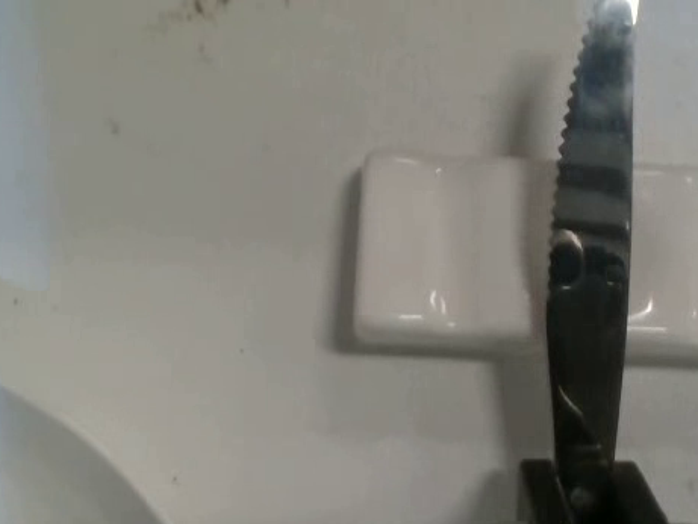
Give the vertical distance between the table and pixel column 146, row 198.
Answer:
It's 0 mm up.
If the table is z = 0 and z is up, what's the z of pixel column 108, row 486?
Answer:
It's 20 mm up.
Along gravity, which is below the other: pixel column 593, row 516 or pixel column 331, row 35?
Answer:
Pixel column 331, row 35 is lower.
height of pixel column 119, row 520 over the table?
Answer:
Its height is 17 mm.
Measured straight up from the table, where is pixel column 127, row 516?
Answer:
It's 19 mm up.
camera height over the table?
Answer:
The camera is at 204 mm.
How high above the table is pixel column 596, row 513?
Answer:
Its height is 36 mm.
